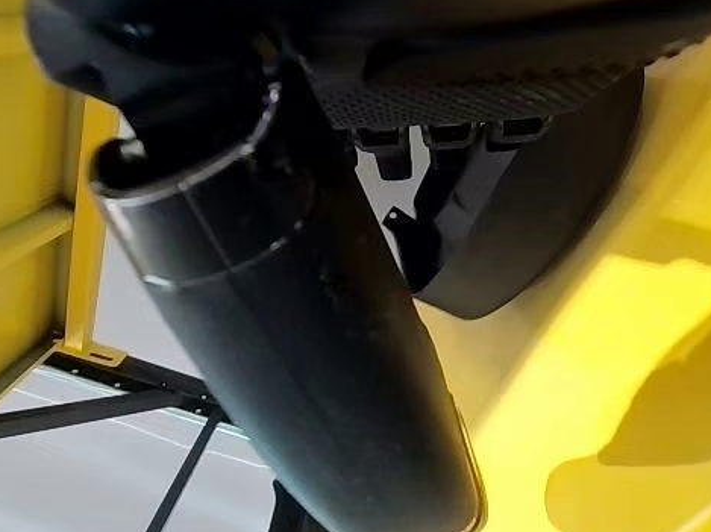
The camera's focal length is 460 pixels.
**What is the Euclidean distance between the spot at (x=396, y=441) and the spot at (x=355, y=11) in cm?**
5.7cm.

**Estimate the extra distance from the camera to the spot at (x=567, y=312) compared with the spot at (x=270, y=396). Use cm.**
10.4cm.

**What is the depth separation between the spot at (x=396, y=441) and the spot at (x=684, y=209), the farther of the two in cm?**
6.3cm.

**Depth to the spot at (x=290, y=464), please. Use cm.**
6.9cm.

**What is the distance between the camera and the spot at (x=369, y=408) in cm?**
6.5cm.

**From this vantage point, how far off is the spot at (x=355, y=11) in cm?**
5.0cm.

